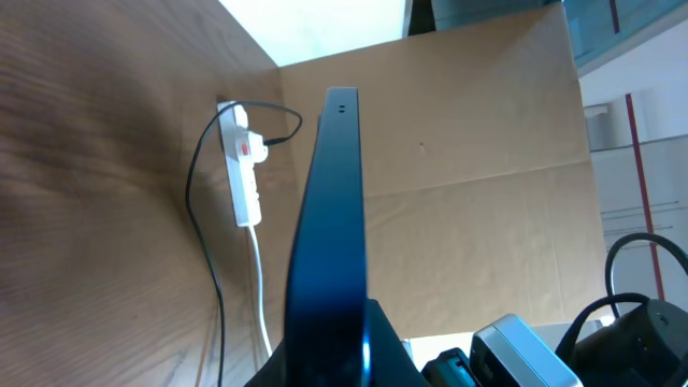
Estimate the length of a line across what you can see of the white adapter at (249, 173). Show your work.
True span ≈ 20.1 cm
Edges: (237, 105), (258, 223)
Apparent span = sqrt((258 - 237)^2 + (223 - 105)^2) = 120 px
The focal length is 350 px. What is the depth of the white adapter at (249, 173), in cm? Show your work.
Distance from the camera = focal length * true span / apparent span = 350 * 20.1 / 120 = 58.6 cm
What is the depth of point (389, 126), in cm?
92.8
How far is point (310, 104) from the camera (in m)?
0.981
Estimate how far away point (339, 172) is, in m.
0.087
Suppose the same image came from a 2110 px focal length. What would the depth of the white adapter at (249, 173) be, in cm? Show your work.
Distance from the camera = focal length * true span / apparent span = 2110 * 20.1 / 120 = 353.4 cm
